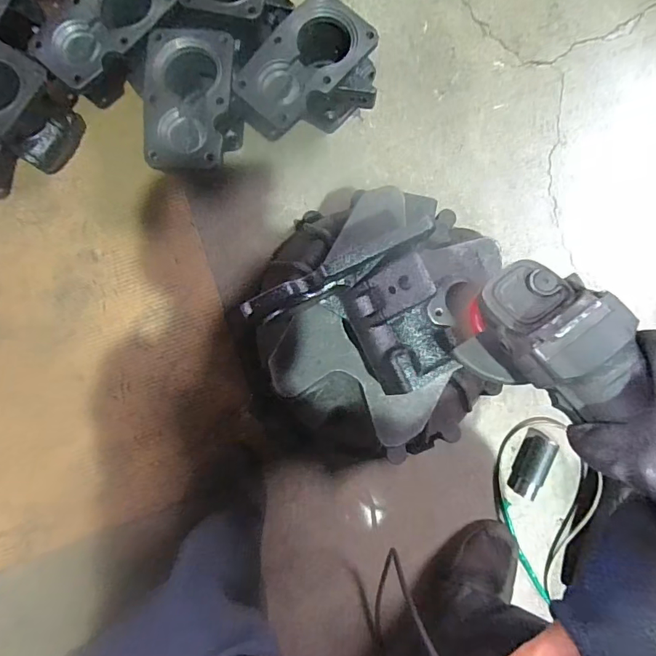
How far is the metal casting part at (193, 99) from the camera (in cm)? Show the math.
Endpoints: (190, 29), (181, 168)
True span ~ 18.2 cm
Span in pixels = sqrt((190 - 181)**2 + (168 - 29)**2) = 139 px
Focal length ~ 440 px
Depth = focal length * true span / span in pixels = 440 * 18.2 / 139 = 57.6 cm
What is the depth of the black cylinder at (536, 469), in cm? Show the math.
Endpoints: (546, 433), (518, 495)
True span ~ 9.6 cm
Span in pixels = sqrt((546 - 518)**2 + (495 - 433)**2) = 68 px
Depth = focal length * true span / span in pixels = 440 * 9.6 / 68 = 62.1 cm
